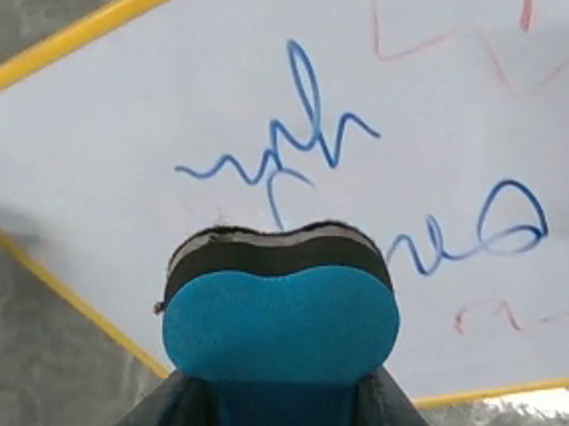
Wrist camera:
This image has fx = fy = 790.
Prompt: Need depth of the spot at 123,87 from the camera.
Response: 239 mm from the camera.

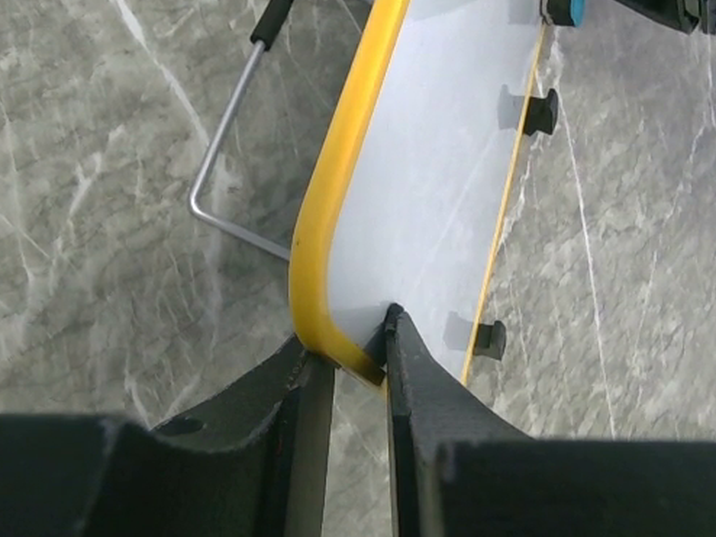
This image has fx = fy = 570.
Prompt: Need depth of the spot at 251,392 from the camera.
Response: 92 mm from the camera.

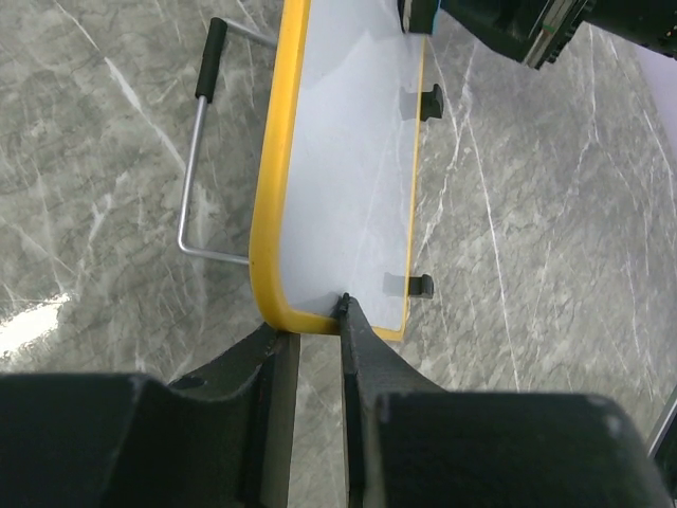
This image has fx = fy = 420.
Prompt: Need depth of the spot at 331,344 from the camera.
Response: 280 mm from the camera.

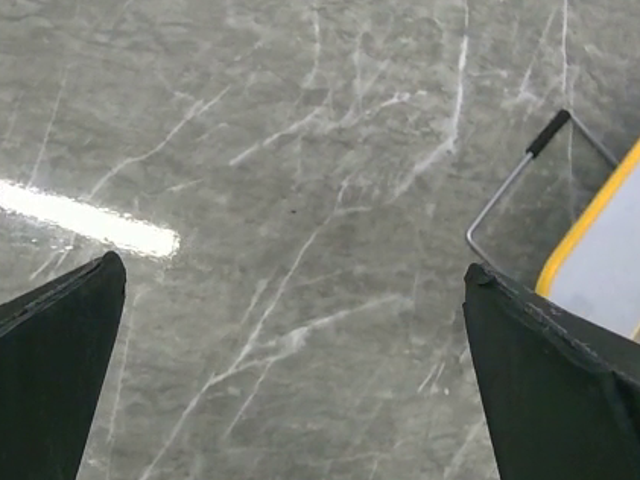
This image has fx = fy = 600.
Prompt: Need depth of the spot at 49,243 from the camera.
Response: 381 mm from the camera.

